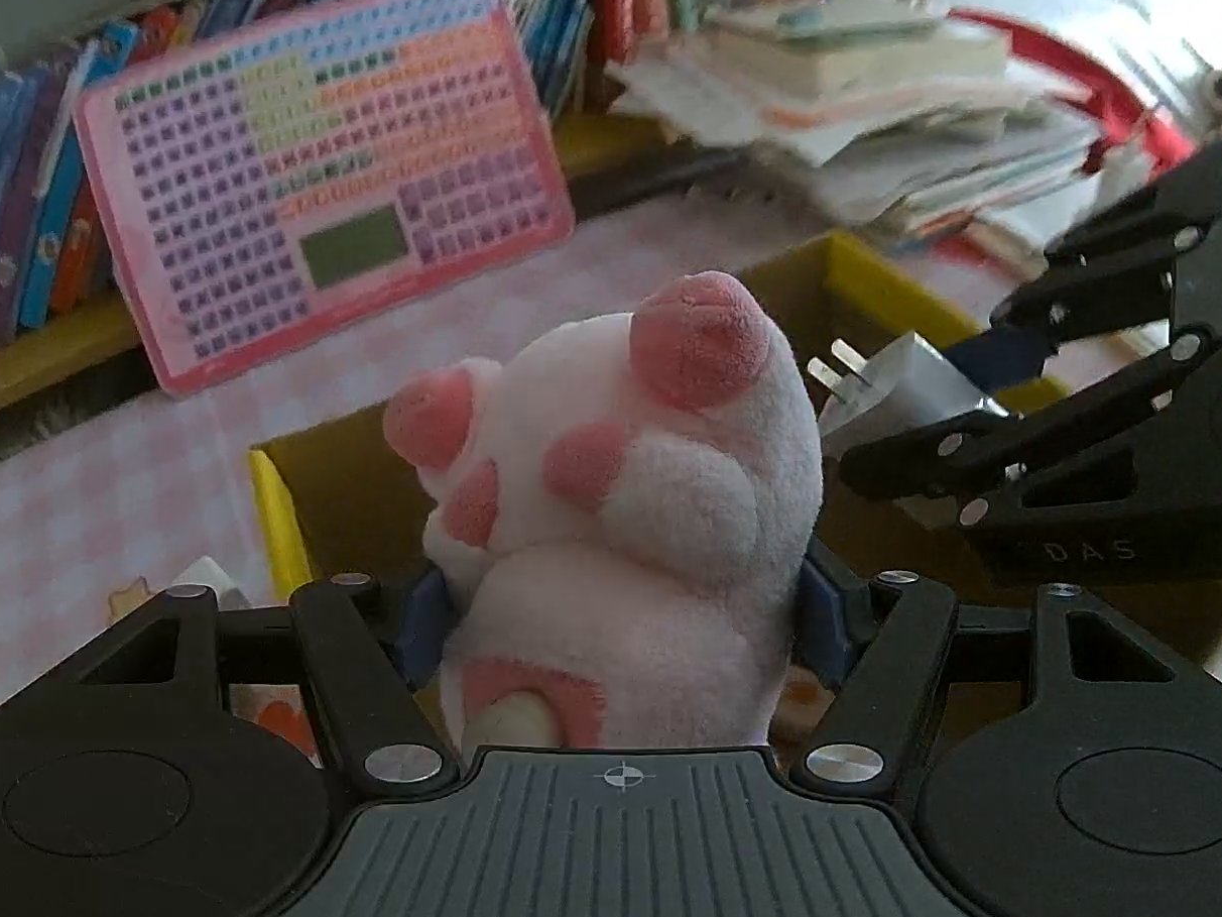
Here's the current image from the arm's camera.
Width-wise, the pink plush paw @ <700, 341> comes in at 2 cm.
From the viewpoint of this photo, the pink plush paw @ <700, 341> is 11 cm away.
The camera is separated from the box @ <823, 291> by 31 cm.
The distance between the camera and the pink plush toy comes out to 11 cm.
